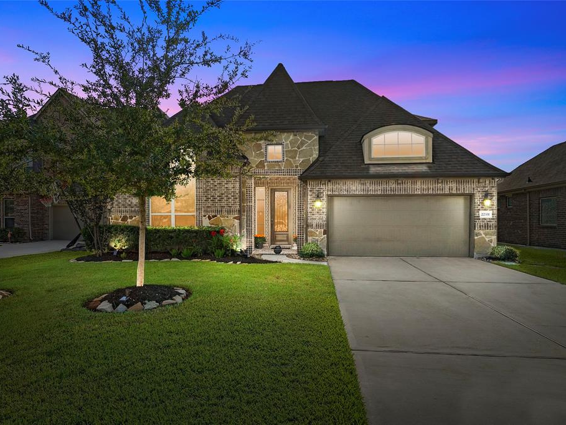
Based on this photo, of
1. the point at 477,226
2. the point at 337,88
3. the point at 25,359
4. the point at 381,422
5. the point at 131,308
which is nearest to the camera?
the point at 381,422

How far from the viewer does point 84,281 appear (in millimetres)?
6985

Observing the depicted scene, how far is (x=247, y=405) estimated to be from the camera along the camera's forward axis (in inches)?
99.0

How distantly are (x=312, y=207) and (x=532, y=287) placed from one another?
6.92 m

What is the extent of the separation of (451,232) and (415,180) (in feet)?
8.18

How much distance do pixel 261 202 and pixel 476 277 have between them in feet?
28.1

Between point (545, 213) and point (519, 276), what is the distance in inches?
416

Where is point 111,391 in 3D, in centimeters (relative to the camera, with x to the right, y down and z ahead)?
(-159, 166, 271)

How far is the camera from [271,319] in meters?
4.55

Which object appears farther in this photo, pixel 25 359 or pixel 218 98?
pixel 218 98

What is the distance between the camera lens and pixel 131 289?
578cm

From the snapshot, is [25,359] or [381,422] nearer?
[381,422]

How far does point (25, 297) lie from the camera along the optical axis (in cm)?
564

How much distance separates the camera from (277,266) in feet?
29.8

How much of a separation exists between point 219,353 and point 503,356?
3404 millimetres

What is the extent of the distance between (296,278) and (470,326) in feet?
12.7

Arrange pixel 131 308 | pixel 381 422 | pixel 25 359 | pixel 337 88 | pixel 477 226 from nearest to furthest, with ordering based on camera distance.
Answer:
pixel 381 422
pixel 25 359
pixel 131 308
pixel 477 226
pixel 337 88

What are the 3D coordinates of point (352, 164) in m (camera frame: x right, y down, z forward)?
(2.76, -1.89, 11.59)

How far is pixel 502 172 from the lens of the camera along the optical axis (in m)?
10.8

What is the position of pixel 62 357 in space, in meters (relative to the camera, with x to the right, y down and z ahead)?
(-2.51, 1.65, 3.33)

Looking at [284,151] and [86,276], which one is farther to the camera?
[284,151]

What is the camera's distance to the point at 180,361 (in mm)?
3231

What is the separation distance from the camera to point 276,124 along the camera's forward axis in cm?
1226
